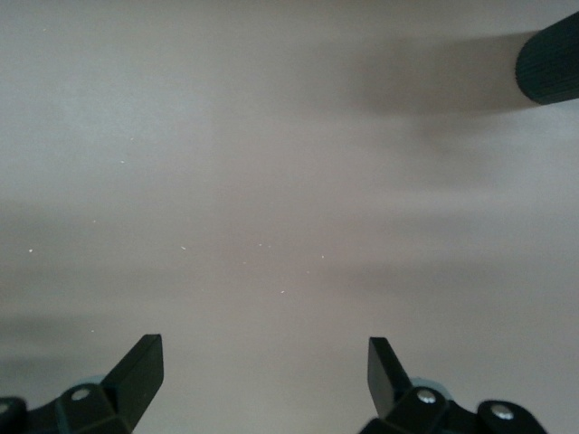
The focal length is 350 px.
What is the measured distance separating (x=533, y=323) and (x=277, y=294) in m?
0.39

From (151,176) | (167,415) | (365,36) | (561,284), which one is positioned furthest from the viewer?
(167,415)

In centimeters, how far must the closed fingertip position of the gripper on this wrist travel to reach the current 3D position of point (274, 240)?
33.9

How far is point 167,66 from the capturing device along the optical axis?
45.6 centimetres

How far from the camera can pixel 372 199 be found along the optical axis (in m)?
0.49

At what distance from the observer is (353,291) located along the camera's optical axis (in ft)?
1.70

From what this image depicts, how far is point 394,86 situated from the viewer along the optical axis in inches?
18.26

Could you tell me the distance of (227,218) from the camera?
1.623ft

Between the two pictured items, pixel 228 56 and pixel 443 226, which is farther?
pixel 443 226

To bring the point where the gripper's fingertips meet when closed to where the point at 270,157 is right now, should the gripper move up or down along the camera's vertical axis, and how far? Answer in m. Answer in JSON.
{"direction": "up", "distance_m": 0.143}

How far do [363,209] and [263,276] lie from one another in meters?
0.17

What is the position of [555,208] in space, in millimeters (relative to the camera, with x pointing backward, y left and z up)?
(-498, -378, 14)

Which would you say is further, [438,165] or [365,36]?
[438,165]

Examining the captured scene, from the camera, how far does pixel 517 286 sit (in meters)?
0.52

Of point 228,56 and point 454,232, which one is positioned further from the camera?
point 454,232

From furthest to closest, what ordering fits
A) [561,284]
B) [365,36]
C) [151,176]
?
[561,284]
[151,176]
[365,36]

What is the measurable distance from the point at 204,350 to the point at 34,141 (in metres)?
0.38

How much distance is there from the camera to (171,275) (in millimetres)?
511

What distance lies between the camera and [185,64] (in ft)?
1.50

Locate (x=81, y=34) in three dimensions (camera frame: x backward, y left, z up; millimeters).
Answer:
(-448, 271, 238)

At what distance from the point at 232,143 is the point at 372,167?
0.20m

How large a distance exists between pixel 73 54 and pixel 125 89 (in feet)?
0.25

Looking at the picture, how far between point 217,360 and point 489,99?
544mm

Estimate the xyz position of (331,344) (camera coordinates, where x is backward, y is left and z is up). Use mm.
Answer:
(-534, -61, -194)

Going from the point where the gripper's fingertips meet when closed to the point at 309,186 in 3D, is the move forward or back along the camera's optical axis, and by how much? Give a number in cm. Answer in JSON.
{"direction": "forward", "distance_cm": 32.4}

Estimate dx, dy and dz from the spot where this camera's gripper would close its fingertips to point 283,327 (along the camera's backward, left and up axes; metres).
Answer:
(-0.364, 0.002, -0.105)

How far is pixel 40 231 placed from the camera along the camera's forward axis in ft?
1.63
